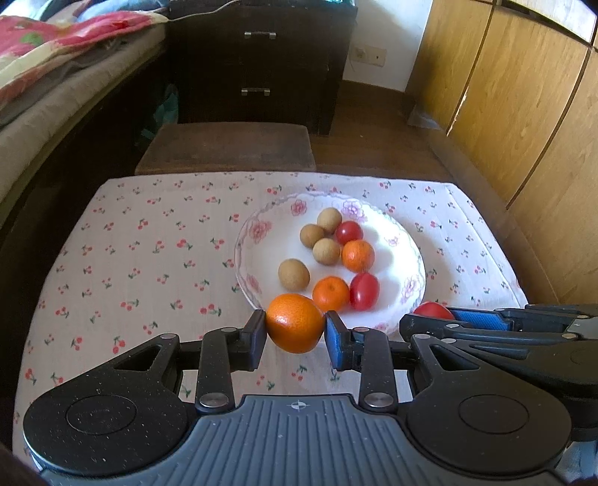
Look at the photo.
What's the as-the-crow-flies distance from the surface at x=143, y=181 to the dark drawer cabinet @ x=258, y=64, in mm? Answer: 612 millimeters
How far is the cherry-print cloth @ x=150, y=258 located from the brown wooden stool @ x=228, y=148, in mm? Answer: 227 millimeters
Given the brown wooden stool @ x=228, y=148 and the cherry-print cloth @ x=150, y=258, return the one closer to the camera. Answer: the cherry-print cloth
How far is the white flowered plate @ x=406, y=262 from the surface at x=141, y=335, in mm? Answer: 265 millimeters
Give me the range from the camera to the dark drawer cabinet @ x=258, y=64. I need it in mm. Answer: 713 millimeters
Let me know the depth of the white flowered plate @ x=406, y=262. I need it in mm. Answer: 276 millimeters
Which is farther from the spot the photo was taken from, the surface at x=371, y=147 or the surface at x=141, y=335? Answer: the surface at x=371, y=147
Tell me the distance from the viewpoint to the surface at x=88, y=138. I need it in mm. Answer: 334 millimeters
